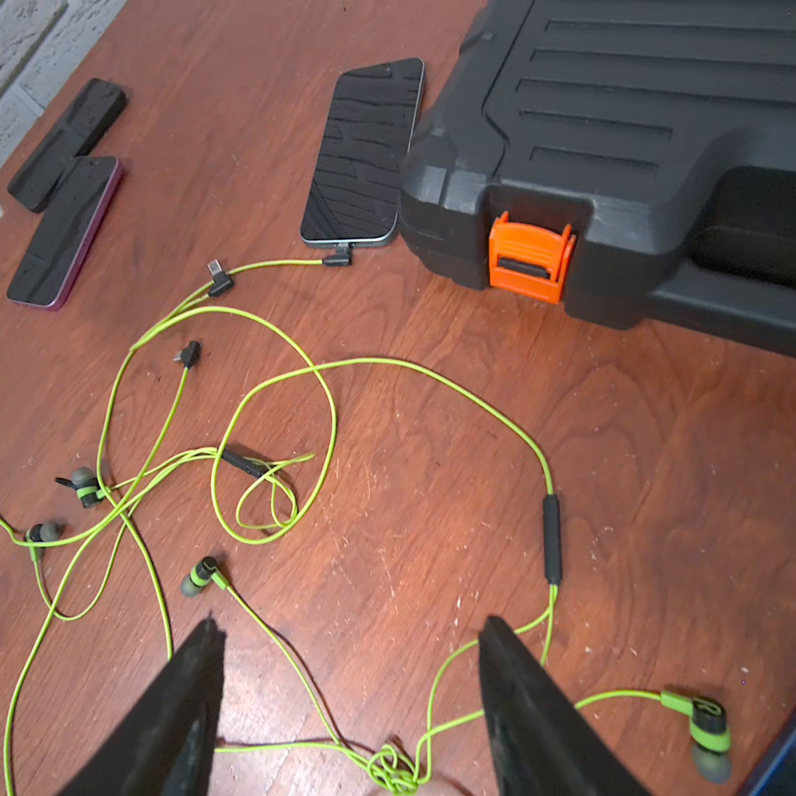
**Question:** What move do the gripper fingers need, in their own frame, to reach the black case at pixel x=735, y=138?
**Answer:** Right 137 mm, up 92 mm, forward 121 mm.

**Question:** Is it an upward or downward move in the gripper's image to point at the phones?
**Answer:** Up.

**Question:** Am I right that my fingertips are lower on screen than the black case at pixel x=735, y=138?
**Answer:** Yes.

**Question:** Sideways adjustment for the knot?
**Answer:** Right 16 mm.

